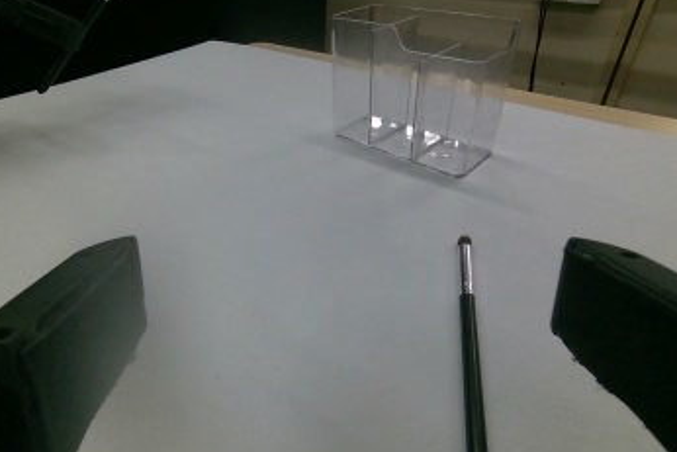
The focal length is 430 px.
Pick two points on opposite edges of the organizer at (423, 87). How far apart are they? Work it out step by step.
Real span ≈ 13.1 cm
Edges: (334, 80), (503, 100)
Apparent span = √((503 − 334)² + (100 − 80)²) = 170 px
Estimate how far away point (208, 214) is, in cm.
29.6
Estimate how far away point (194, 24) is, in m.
1.108
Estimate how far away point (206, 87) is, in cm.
51.1
